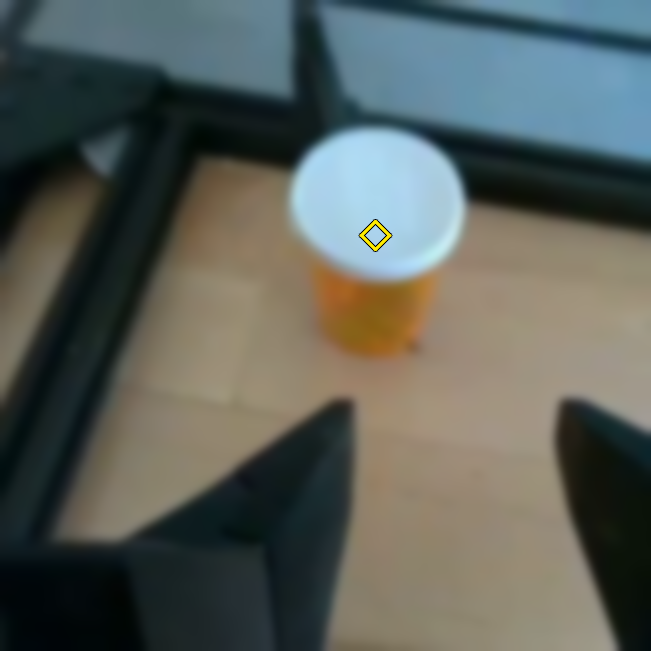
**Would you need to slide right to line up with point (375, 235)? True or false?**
False.

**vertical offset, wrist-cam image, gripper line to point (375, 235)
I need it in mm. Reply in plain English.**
The TCP, moving up or down in the tool frame to center on point (375, 235), needs to go 27 mm up.

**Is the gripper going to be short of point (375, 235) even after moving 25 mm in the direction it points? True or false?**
True.

